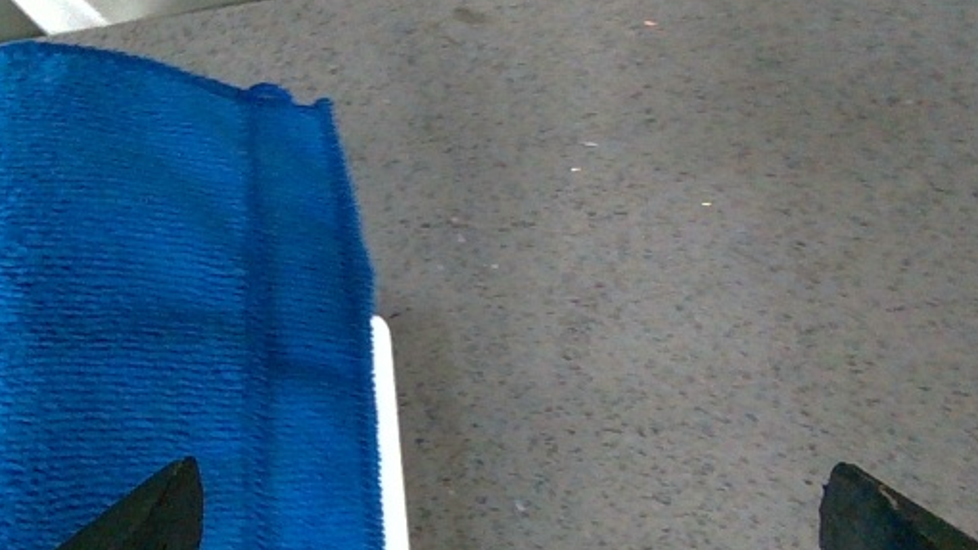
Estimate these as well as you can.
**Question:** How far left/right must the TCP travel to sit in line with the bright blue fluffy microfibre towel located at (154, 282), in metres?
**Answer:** Probably 0.077m to the left.

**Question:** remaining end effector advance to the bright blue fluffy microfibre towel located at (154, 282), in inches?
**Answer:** Around 3.5in to go.

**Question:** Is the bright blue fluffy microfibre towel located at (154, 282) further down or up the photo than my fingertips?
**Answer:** The bright blue fluffy microfibre towel located at (154, 282) is further up in the photo.

